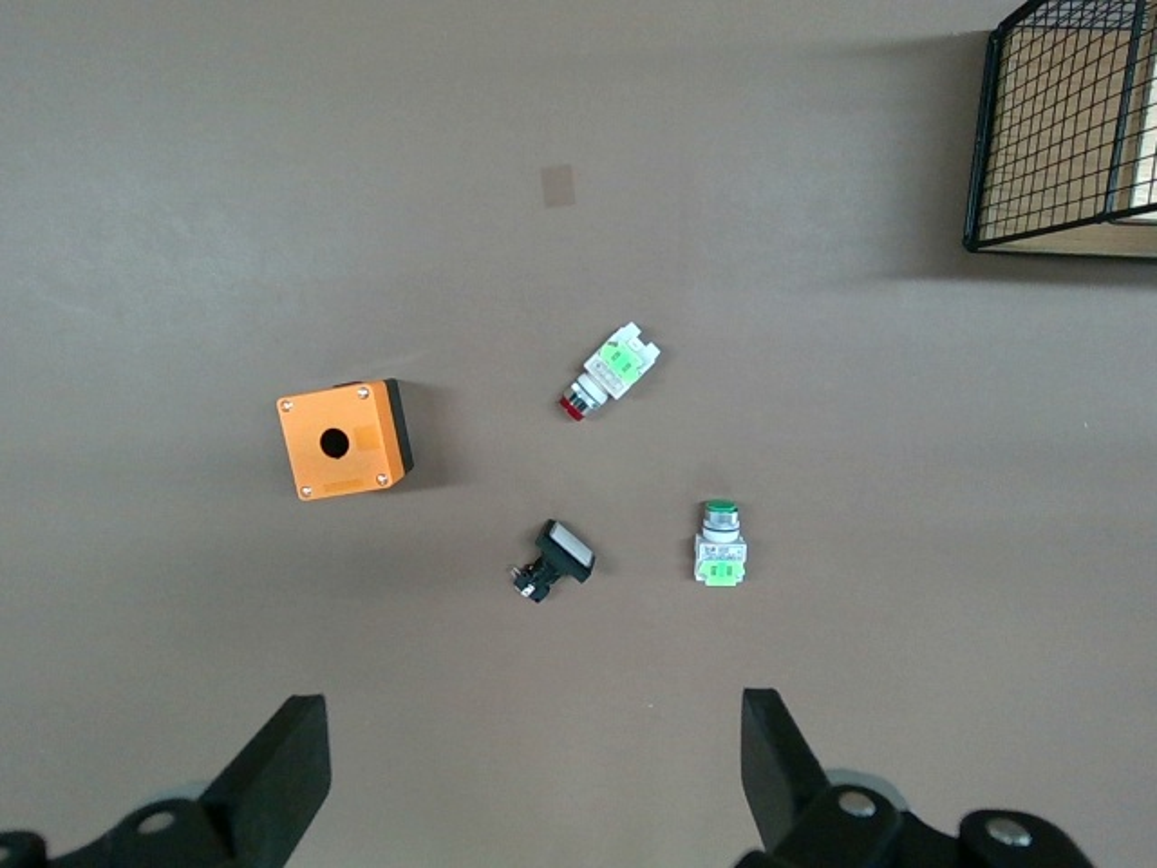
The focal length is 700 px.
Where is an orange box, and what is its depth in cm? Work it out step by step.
Pixel: (348, 442)
Edges: (288, 451), (405, 428)
Size in pixels = sqrt((405 - 288)^2 + (451 - 428)^2) = 119 px
Physical size ≈ 8.6 cm
Depth = focal length * physical size / size in pixels = 700 * 8.6 / 119 = 50.6 cm
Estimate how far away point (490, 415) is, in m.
0.56
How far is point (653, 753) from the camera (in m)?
0.61
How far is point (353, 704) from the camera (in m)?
0.61
